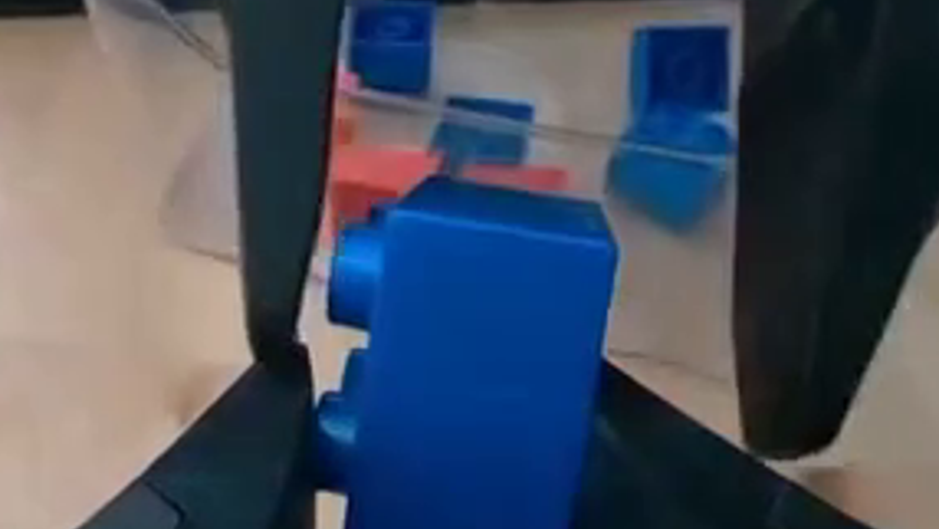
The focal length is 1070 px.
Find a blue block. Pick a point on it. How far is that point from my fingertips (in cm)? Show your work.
Where the fingertips would meet: at (426, 414), depth: about 11.0 cm
Blue block: at (474, 277), depth: about 8.6 cm
Ahead = object depth - fingertip depth = 8.6 - 11.0 = -2.4 cm
Right of the fingertips: about 0.2 cm
Down from the fingertips: about -1.5 cm
Total distance = sqrt(ahead^2 + right^2 + down^2) = sqrt((-2.4)^2 + 0.2^2 + (-1.5)^2) = 2.8 cm
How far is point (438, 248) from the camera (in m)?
0.086
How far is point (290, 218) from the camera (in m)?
0.098
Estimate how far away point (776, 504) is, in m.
0.072
